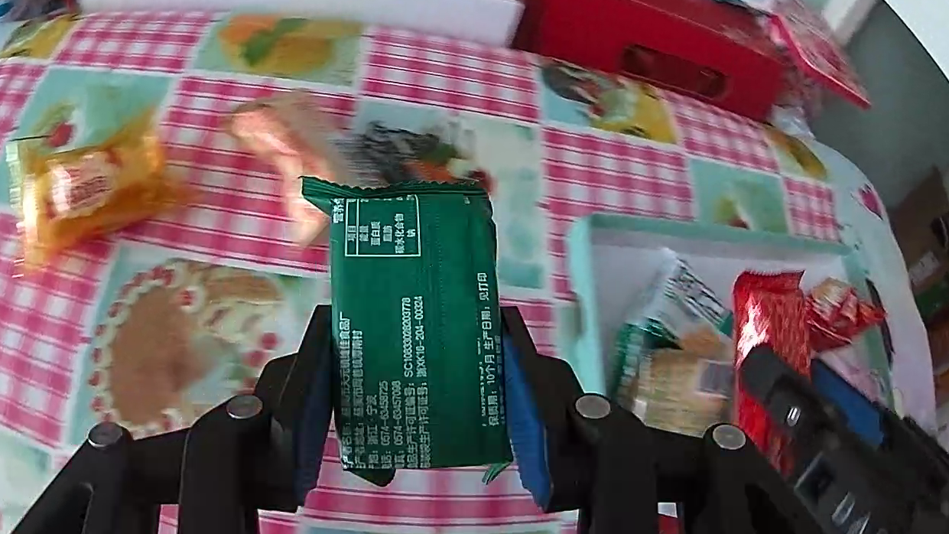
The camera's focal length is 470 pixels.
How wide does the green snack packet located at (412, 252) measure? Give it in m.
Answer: I'd estimate 0.038m.
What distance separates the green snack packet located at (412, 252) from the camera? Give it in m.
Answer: Roughly 0.110m.
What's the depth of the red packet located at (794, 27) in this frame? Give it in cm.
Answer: 42.7cm.
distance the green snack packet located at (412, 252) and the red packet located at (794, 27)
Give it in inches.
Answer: About 24.9in, straight-line.
